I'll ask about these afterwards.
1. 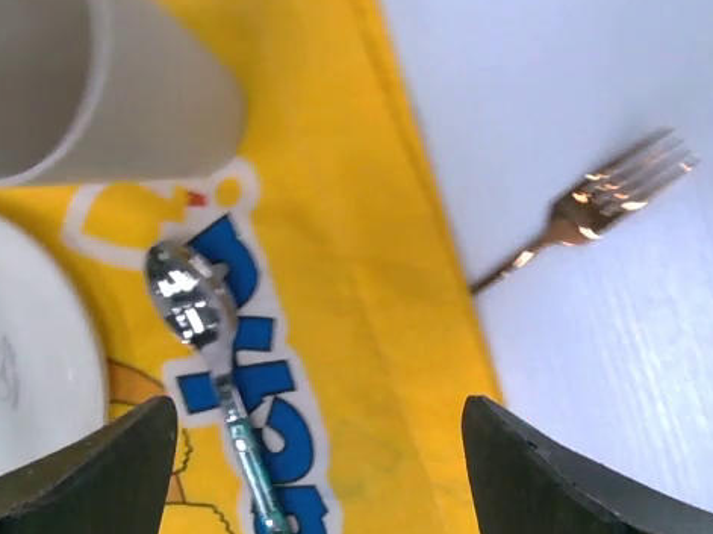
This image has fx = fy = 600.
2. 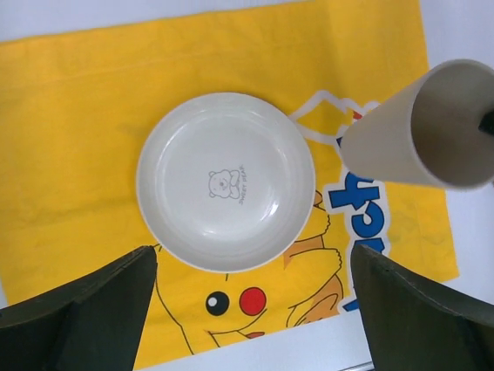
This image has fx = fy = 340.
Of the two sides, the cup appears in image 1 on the left.
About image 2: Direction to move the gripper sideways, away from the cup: left.
